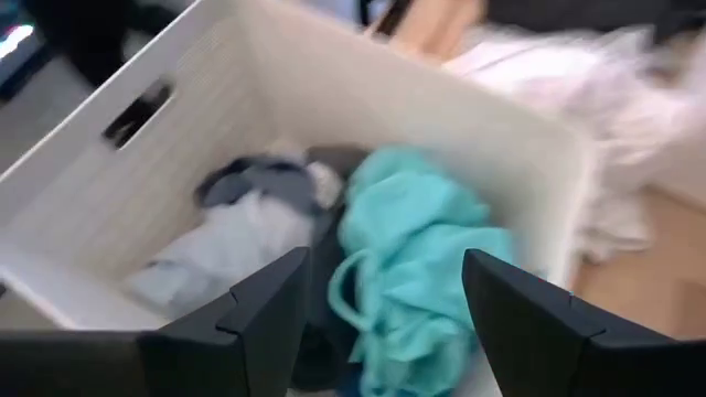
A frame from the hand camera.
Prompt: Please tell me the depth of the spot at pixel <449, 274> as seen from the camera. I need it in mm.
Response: 255 mm.

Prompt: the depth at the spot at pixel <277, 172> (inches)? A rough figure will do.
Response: 15 in.

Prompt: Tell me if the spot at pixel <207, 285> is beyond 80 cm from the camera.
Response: No.

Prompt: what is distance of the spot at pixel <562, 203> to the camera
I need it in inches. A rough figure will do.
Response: 10 in.

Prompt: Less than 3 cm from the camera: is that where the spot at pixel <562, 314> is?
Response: No.

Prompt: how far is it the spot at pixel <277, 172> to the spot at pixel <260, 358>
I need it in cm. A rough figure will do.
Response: 33 cm.

